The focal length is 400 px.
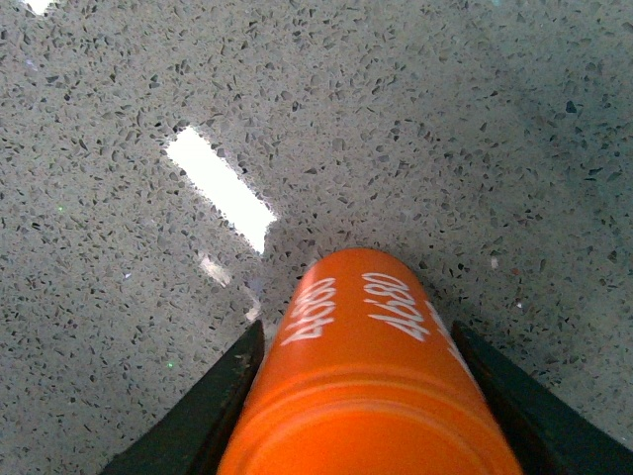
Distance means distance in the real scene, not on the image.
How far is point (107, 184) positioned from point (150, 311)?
0.05 meters

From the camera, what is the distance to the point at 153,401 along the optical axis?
146 millimetres

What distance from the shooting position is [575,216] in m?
0.12

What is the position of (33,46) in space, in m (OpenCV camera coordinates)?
(-0.091, -0.063, 0.124)

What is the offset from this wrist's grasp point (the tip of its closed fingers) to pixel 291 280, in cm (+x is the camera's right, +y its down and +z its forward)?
(-1.7, -1.0, 3.2)

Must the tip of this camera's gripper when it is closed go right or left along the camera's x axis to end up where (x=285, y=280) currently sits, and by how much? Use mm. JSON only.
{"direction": "left", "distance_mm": 19}

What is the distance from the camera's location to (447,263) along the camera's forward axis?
127 mm

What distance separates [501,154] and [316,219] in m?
0.06

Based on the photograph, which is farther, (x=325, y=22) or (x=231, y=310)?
(x=231, y=310)

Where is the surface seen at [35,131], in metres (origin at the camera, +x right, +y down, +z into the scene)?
(-0.094, -0.037, 0.130)

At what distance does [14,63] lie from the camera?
4.96 inches

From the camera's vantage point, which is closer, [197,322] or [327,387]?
[327,387]

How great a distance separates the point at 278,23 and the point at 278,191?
0.165 ft

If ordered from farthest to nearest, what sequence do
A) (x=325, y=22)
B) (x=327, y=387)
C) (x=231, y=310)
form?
(x=231, y=310) → (x=325, y=22) → (x=327, y=387)

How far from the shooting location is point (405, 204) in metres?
0.12

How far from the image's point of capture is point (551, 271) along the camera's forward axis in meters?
0.12

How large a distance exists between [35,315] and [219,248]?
2.97 inches

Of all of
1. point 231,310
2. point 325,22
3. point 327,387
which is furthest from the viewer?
point 231,310

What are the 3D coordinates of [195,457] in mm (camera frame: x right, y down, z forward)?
(-18, 32, 58)

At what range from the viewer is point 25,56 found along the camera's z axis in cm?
12.5

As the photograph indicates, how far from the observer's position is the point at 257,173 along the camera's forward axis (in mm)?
126

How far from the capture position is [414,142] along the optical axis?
4.75 inches

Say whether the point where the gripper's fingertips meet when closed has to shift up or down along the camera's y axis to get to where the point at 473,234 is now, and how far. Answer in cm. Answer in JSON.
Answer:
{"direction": "up", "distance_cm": 2.5}

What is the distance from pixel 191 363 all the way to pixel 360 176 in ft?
0.29

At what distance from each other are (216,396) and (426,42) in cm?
11.0

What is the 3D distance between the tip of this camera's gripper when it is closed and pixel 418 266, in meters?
0.04
